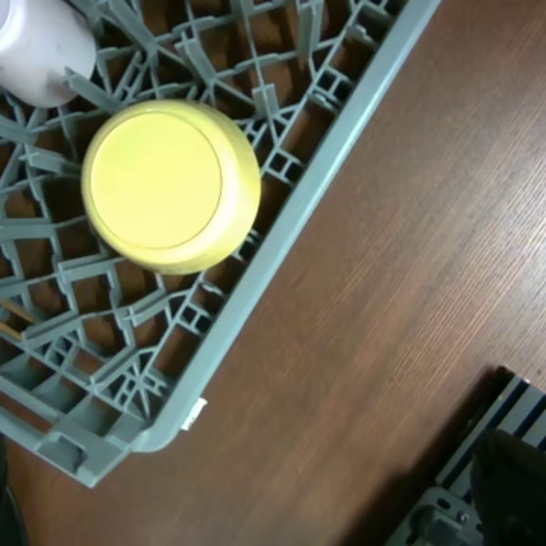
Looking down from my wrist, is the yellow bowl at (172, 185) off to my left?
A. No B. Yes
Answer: B
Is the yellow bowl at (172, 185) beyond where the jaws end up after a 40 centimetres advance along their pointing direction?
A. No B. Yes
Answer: A
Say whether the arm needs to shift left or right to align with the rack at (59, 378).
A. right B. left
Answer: B
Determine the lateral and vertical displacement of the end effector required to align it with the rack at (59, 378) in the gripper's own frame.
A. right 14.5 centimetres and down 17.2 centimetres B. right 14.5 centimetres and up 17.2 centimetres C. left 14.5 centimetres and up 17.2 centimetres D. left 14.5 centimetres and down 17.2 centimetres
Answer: D
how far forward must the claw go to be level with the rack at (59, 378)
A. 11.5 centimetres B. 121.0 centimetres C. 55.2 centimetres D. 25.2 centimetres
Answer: D
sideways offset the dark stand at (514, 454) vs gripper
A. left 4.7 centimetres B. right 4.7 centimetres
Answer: B
